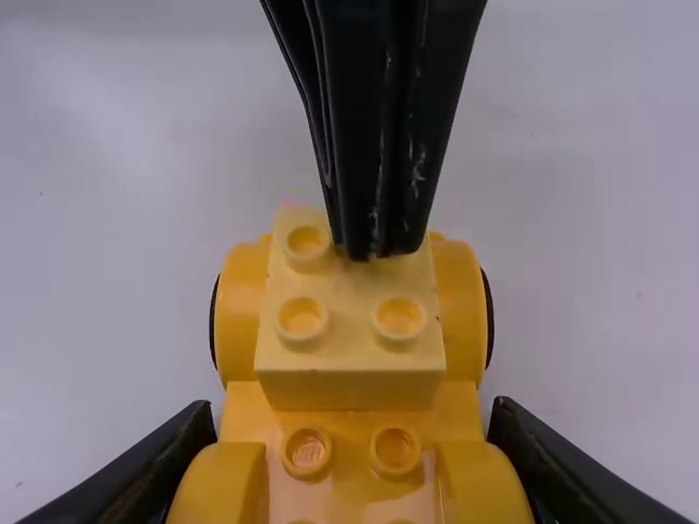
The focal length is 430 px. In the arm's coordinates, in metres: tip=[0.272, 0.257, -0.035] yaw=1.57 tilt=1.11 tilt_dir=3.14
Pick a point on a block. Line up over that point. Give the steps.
Block: pixel (351, 338)
Spot straight below the gripper: (354, 424)
Gap right in the picture ≈ 0.000 m
Gap up in the picture ≈ 0.005 m
Picture right, in the arm's axes = (cos(yaw), sin(yaw)) = (cos(1.57), sin(1.57)) = (0.001, 1.000)
Picture up, in the arm's axes = (-sin(yaw), cos(yaw)) = (-1.000, 0.001)
Move = gap right · picture right + gap up · picture up = 0.000 · (0.001, 1.000) + 0.005 · (-1.000, 0.001) = (-0.005, 0.000) m
New position = tip + move = (0.272, 0.257) + (-0.005, 0.000) = (0.267, 0.257) m
Length of the move = √((-0.005)² + 0.000²) = 0.005 m
Lined up to begin with (within 0.02 m)? 0.005 < 0.02, so yes
